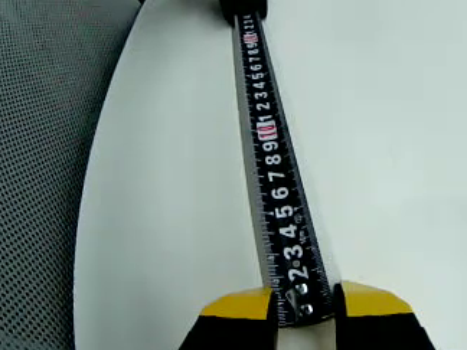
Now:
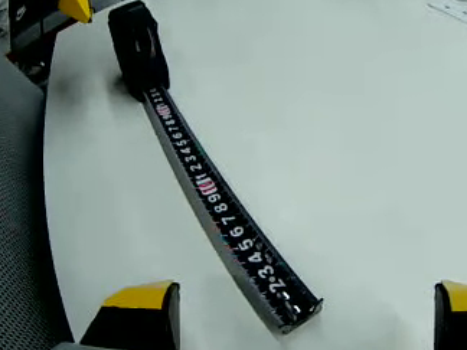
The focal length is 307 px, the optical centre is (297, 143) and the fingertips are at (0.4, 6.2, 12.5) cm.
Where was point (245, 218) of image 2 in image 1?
[295, 180]
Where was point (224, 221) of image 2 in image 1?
[270, 176]
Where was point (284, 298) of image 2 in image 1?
[300, 291]
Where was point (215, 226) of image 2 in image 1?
[257, 181]
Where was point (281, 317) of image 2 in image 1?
[285, 313]
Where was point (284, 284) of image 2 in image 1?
[307, 275]
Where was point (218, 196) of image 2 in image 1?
[275, 145]
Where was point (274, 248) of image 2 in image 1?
[313, 227]
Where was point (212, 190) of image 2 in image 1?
[271, 137]
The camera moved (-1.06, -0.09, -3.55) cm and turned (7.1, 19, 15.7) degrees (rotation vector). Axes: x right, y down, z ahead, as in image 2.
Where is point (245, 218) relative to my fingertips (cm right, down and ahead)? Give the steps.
Same point in image 1: (295, 180)
Lens distortion: small
Corrected for the turn = (295, 180) rotated by (-7.1, -19, -15.7) degrees = (206, 236)
Shift in x = 206 - 245 = -39 px
Pixels from centre = 206 - 297 = -91 px
Depth = (focal length * move right - pixels from centre * move ahead) / shift = (307 * (-1.06) - (-91) * (-3.55)) / (-39) = (-325.42 - 323.05) / (-39) = -648.47 / (-39) = 16.6 cm
Right of the camera ≈ -2.9 cm
Down from the camera ≈ 4.2 cm
From the fingertips = (right, down, depth) - fingertips = (-2.9, 4.2, 16.6) - (0.4, 6.2, 12.5) = (-3.3, -2.0, 4.1) cm
Would closing now pinch that exact spot? no
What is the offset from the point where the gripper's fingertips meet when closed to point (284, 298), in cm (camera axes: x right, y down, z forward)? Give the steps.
Same point in image 1: (300, 291)
Lens distortion: significant, but it mostly cancels in the depth
Corrected for the turn = (300, 291) rotated by (-7.1, -19, -15.7) degrees = (244, 354)
Shift in y = 354 - 298 = 56 px
Pixels from centre = 354 - 143 = 211 px
Depth = (focal length * move down - pixels from centre * move ahead) / shift = (307 * (-0.09) - 211 * (-3.55)) / 56 = (-27.63 - (-749.05)) / 56 = 721.42 / 56 = 12.9 cm
Right of the camera ≈ -0.6 cm
Down from the camera ≈ 7.1 cm
From the fingertips = (right, down, depth) - fingertips = (-0.6, 7.1, 12.9) - (0.4, 6.2, 12.5) = (-1.0, 0.9, 0.4) cm
Would closing now pinch that exact spot? yes
